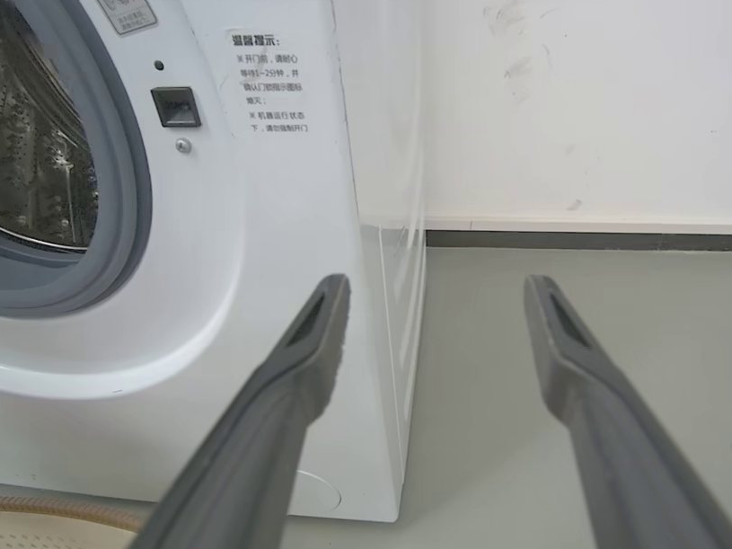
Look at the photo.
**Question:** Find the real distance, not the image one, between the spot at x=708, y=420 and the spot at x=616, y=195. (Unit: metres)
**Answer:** 0.447 m

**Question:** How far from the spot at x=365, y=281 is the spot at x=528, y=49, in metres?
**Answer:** 0.631 m

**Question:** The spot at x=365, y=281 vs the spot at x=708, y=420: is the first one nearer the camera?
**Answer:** yep

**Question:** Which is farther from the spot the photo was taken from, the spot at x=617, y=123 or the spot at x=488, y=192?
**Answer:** the spot at x=488, y=192

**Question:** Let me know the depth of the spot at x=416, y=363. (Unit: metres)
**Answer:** 0.693 m

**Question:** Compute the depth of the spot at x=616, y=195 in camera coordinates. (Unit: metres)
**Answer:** 0.816 m

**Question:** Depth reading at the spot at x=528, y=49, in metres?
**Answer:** 0.712 m

